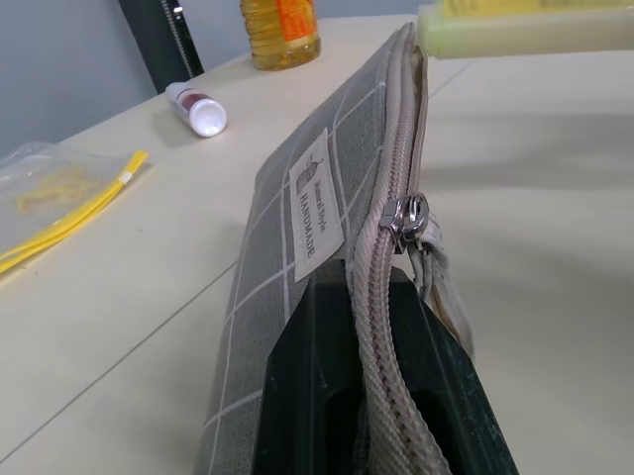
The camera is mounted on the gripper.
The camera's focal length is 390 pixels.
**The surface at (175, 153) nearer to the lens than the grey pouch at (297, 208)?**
Nope.

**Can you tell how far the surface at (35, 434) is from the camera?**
0.182 m.

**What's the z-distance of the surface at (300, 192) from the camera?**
0.145 m.

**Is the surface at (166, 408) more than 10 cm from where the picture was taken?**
Yep.

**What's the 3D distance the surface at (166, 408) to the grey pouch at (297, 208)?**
0.114 m.

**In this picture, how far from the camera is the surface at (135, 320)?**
0.226 m.

